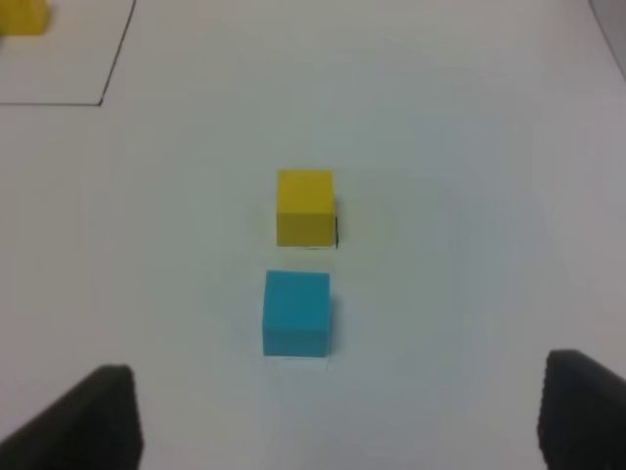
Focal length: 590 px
estimated depth of the loose yellow cube at pixel x=306, y=208 = 0.340m
spatial distance the loose sky-blue cube at pixel x=296, y=313 to the loose yellow cube at pixel x=306, y=208 = 0.069m
the loose sky-blue cube at pixel x=296, y=313 distance from viewpoint = 0.299m
point x=100, y=449-to-point x=338, y=213 depth gap = 0.280m
lens-to-point x=251, y=410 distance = 0.298m
true distance point x=435, y=192 to point x=31, y=331 = 0.256m
